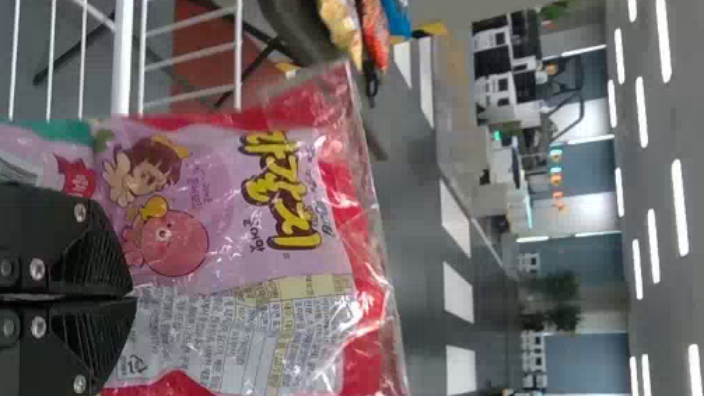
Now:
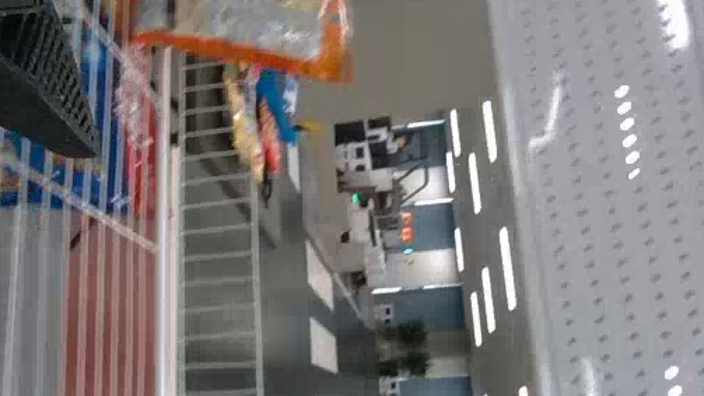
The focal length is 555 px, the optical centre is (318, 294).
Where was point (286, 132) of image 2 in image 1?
[395, 21]
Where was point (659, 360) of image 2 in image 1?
out of view
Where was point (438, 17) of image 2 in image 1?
out of view
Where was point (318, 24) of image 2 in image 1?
out of view
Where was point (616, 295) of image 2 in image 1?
out of view
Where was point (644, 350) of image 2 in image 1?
out of view
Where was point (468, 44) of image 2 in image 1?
out of view
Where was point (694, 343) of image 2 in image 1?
out of view
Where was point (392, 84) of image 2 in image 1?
out of view
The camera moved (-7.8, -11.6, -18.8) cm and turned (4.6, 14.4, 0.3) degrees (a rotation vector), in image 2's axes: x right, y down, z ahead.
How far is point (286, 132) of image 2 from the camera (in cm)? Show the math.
Match in image 1: (395, 21)
Lens distortion: small
Without the rotation = (395, 21) rotated by (-4.6, -14.4, -0.3) degrees = (253, 75)
Parallax in y = 75 − 132 = -57 px
Pixels from centre = 75 − 294 = -219 px
Depth = (focal length × move down − pixels from centre × move ahead) / parallax = (555 × (-11.6) − (-219) × (-18.8)) / (-57) = (-6438 − 4117.2) / (-57) = -10555.2 / (-57) = 185.2 cm
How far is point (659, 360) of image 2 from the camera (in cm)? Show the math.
Match in image 1: out of view, so can't triangulate
Estimated depth ≈ 45.0 cm
